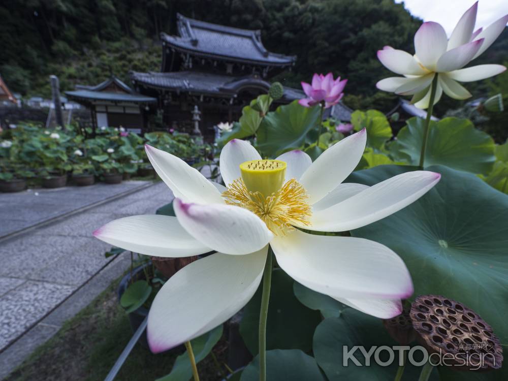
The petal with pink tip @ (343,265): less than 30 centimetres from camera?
yes
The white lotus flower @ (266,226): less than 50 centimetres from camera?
yes
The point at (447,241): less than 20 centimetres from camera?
no
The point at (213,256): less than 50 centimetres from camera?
yes
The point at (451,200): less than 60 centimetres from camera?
yes
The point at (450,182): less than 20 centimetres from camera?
no
